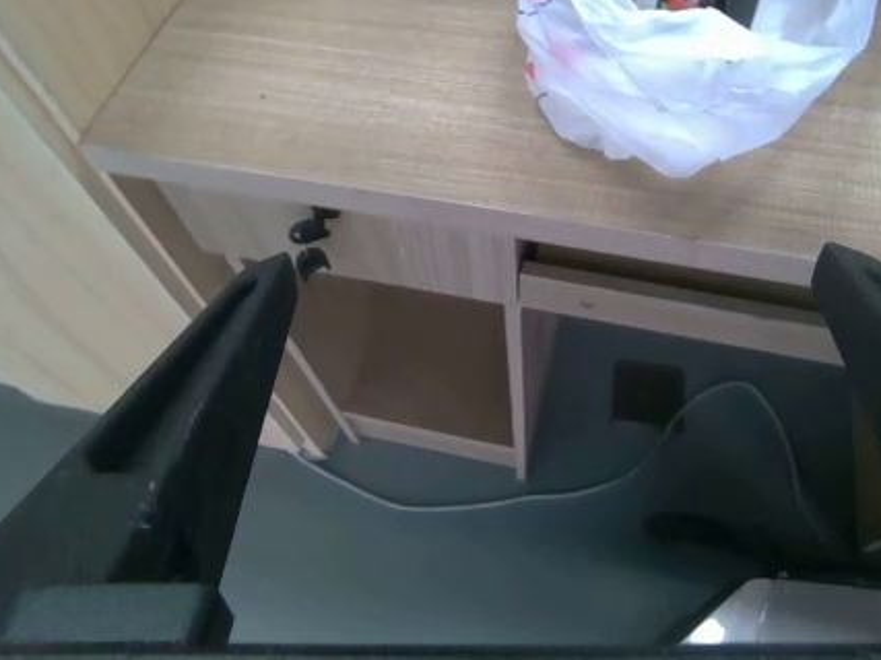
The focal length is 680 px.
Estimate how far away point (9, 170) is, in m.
0.51
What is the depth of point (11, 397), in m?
1.22
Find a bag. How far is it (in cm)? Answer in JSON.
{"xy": [675, 89], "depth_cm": 34.2}
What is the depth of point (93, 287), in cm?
67.0
